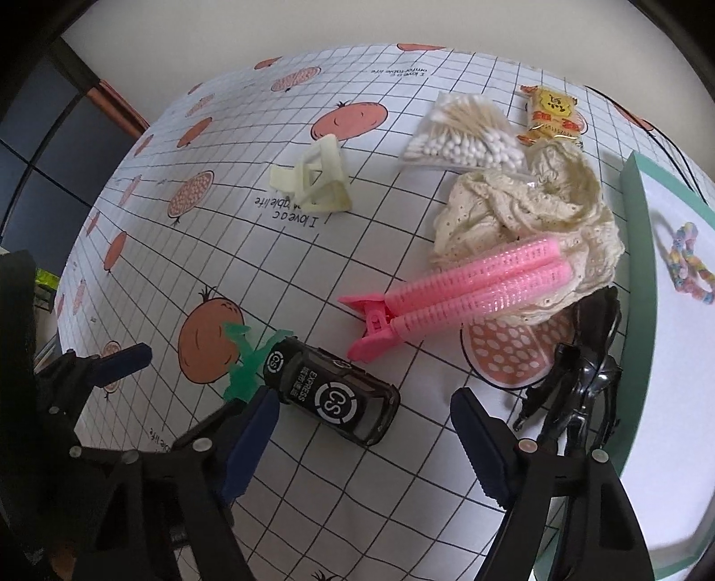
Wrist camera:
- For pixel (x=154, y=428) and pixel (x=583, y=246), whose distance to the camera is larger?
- Pixel (x=154, y=428).
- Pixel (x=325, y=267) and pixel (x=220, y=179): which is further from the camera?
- Pixel (x=220, y=179).
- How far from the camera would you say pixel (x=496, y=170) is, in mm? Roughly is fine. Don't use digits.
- One hundred twenty-nine millimetres.
